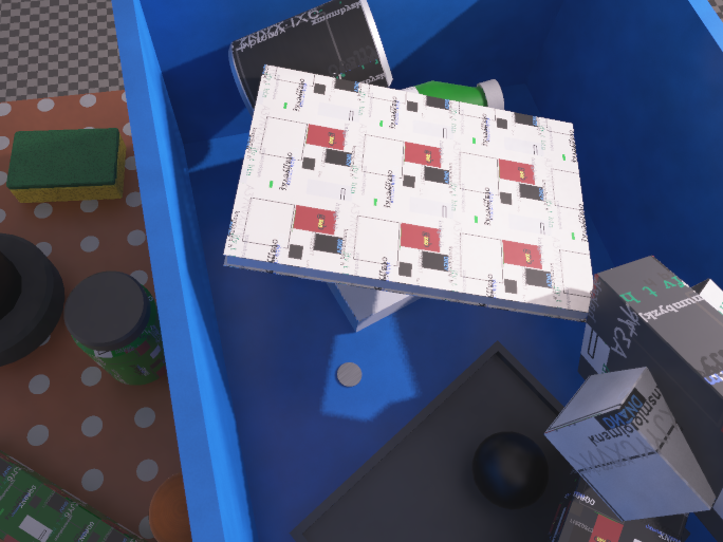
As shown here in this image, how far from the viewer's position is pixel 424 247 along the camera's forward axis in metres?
0.384

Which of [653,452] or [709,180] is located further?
[709,180]

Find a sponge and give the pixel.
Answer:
(67, 165)

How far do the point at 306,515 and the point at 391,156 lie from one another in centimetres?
28.1

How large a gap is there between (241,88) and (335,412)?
0.882ft

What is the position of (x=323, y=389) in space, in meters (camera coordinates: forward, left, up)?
(0.519, 0.032, -0.100)

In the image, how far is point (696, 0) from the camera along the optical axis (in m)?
0.435

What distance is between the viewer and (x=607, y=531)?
0.404m

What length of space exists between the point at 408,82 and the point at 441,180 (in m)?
0.245

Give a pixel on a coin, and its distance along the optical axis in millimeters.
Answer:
[349,374], 524 millimeters

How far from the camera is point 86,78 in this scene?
61.49 inches

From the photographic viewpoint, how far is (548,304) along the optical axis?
38.2 centimetres

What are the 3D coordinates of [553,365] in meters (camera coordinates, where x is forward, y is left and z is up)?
(0.545, -0.168, -0.082)

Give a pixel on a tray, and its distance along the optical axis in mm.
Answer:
(437,494), 489 mm

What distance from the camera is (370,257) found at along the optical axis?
374mm

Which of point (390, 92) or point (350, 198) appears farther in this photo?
point (390, 92)

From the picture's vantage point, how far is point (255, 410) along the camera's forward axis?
507 mm

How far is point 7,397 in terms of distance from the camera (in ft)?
1.633

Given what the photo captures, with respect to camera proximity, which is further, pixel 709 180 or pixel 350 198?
pixel 709 180

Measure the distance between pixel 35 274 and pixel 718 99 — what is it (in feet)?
1.765

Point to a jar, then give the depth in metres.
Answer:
(117, 326), 0.420 metres
